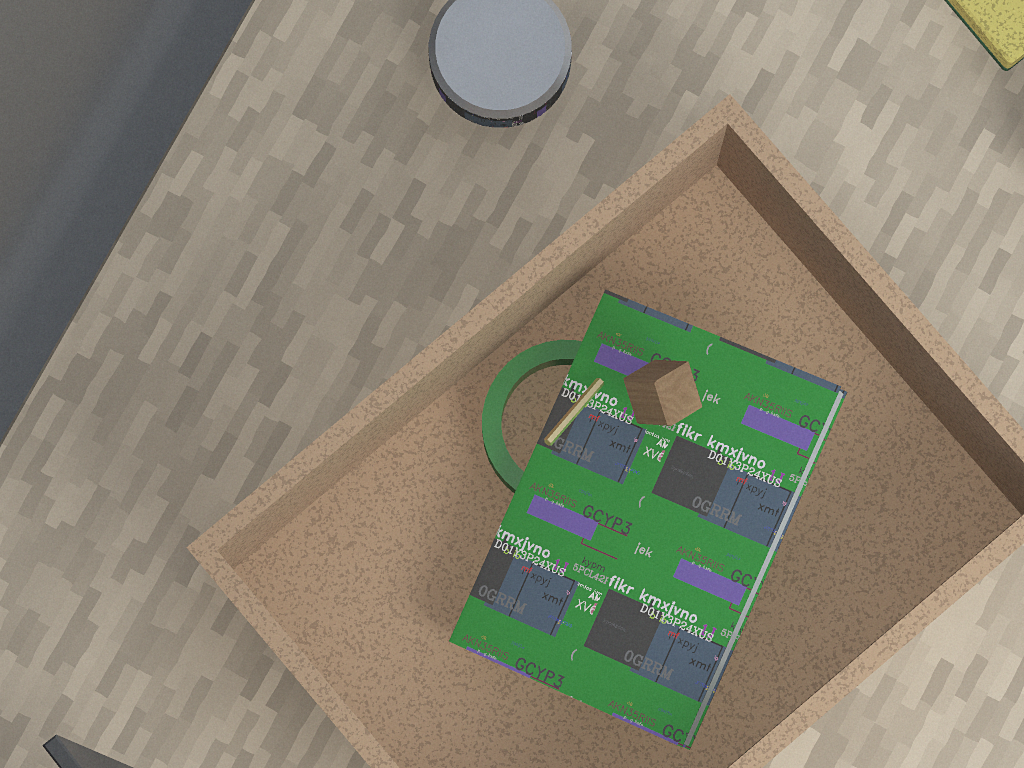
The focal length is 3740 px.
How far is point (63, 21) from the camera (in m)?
1.990
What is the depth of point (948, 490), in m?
2.206
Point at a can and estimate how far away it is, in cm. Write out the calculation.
Position in the image: (500, 59)
Opposite edges: (430, 64), (570, 64)
Size in pixels = 570 - 430 = 140 px
True size: about 8.3 cm
Distance = focal length * true size / size in pixels = 3740 * 8.3 / 140 = 221.7 cm
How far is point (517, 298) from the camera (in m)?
2.104
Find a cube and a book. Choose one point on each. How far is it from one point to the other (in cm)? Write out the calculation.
Cube: pixel (662, 392), depth: about 210.6 cm
Book: pixel (648, 524), depth: about 213.9 cm
Gap in the image plane: about 7.6 cm
Depth gap = 213.9 - 210.6 = 3.3 cm
Total distance = sqrt(gap in the image plane^2 + depth gap^2) = sqrt(7.6^2 + 3.3^2) = 8.3 cm
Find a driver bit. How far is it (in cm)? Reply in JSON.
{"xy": [574, 411], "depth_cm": 214.5}
